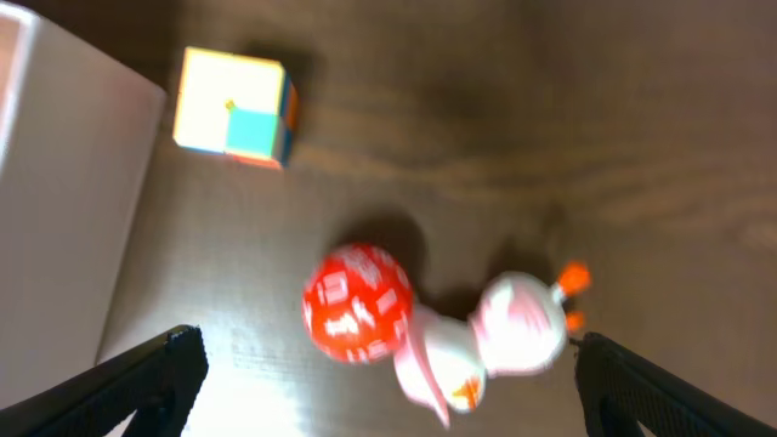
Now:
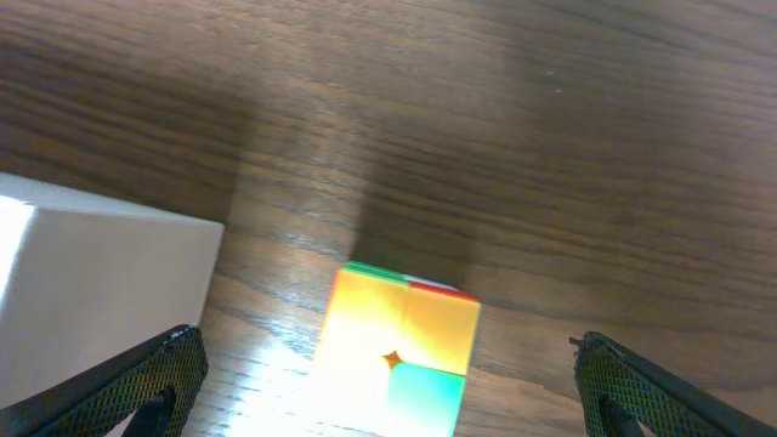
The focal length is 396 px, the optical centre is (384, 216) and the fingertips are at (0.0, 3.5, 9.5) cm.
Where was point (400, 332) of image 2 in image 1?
[233, 88]
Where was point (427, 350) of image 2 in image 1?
[252, 98]
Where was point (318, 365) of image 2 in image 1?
[183, 110]
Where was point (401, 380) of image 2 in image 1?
[236, 118]
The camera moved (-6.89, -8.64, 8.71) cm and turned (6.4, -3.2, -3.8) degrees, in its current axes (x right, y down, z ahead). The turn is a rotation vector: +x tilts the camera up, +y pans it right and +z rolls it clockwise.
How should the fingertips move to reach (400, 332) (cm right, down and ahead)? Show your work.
Same point in image 1: (233, 88)
Lens distortion: small
Corrected for the turn = (233, 88) rotated by (-6.4, 3.2, 3.8) degrees = (269, 129)
Shift in y = 129 - 332 = -203 px
Pixels from centre = 129 - 216 = -87 px
Depth = (focal length × move down - pixels from centre × move ahead) / shift = (396 × (-8.64) - (-87) × 8.71) / (-203) = (-3421.44 - (-757.77)) / (-203) = -2663.67 / (-203) = 13.1 cm
Right of the camera = (x - centre x) × depth / focal length = (400 - 384) × 13.1 / 396 = 0.5 cm
Down from the camera = (y - centre y) × depth / focal length = (332 - 216) × 13.1 / 396 = 3.8 cm
Offset = (right, down, depth) - fingertips = (0.5, 3.8, 13.1) - (0.0, 3.5, 9.5) = (0.5, 0.3, 3.6) cm
Between the fingers? no
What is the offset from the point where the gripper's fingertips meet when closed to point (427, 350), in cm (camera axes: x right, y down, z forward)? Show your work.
Same point in image 1: (252, 98)
Lens distortion: small
Corrected for the turn = (252, 98) rotated by (-6.4, 3.2, 3.8) degrees = (286, 139)
Shift in y = 139 - 350 = -211 px
Pixels from centre = 139 - 216 = -77 px
Depth = (focal length × move down - pixels from centre × move ahead) / shift = (396 × (-8.64) - (-77) × 8.71) / (-211) = (-3421.44 - (-670.67)) / (-211) = -2750.77 / (-211) = 13.0 cm
Right of the camera = (x - centre x) × depth / focal length = (427 - 384) × 13.0 / 396 = 1.4 cm
Down from the camera = (y - centre y) × depth / focal length = (350 - 216) × 13.0 / 396 = 4.4 cm
Offset = (right, down, depth) - fingertips = (1.4, 4.4, 13.0) - (0.0, 3.5, 9.5) = (1.4, 0.9, 3.5) cm
Between the fingers? no
